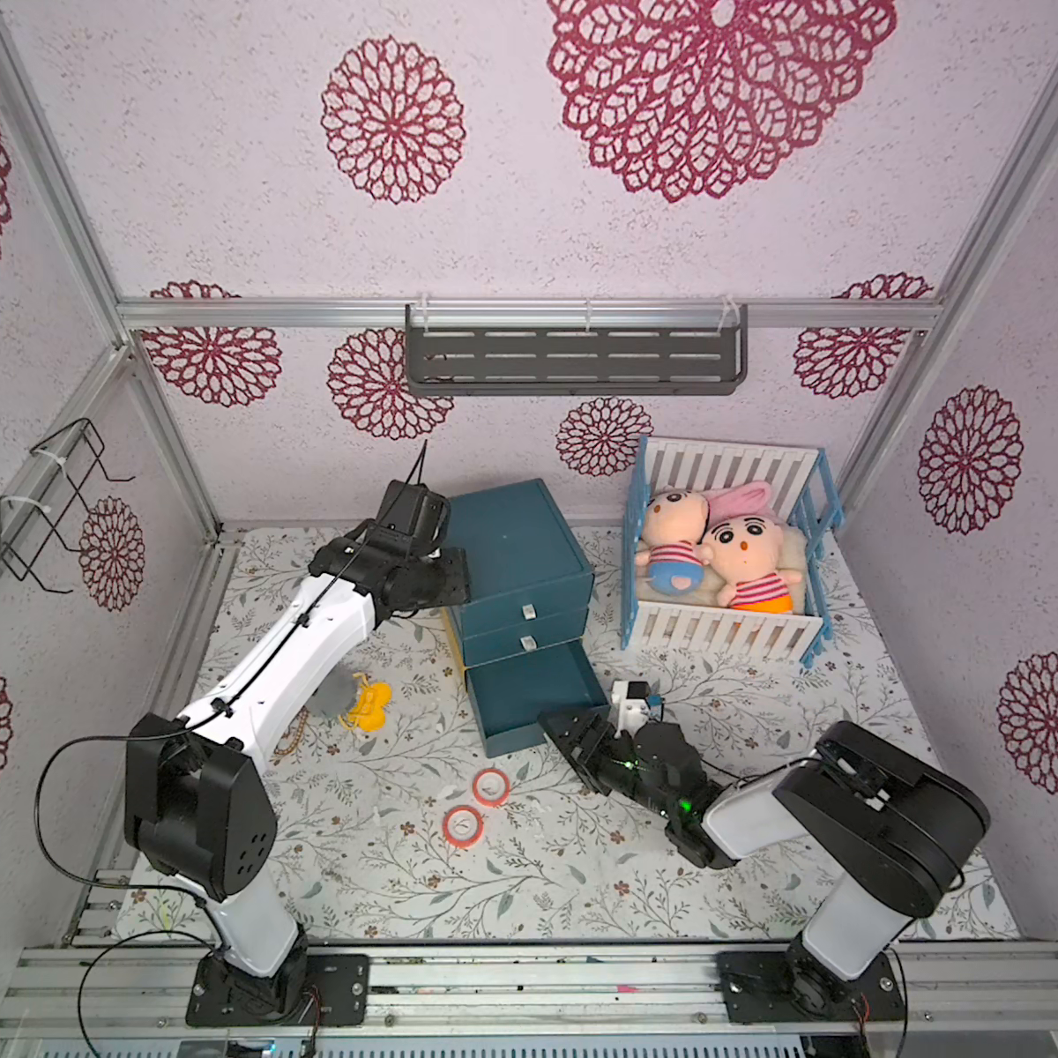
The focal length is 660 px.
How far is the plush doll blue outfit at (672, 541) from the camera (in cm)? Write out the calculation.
True span ~ 17.3 cm
Edges: (668, 594), (676, 488)
Span in pixels = sqrt((676 - 668)**2 + (594 - 488)**2) = 106 px
Depth = focal length * true span / span in pixels = 660 * 17.3 / 106 = 107.7 cm
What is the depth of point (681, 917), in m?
0.81
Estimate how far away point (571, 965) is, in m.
0.79
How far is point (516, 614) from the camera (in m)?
0.87
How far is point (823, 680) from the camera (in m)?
1.03
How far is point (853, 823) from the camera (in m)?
0.48
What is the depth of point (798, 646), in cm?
101.9
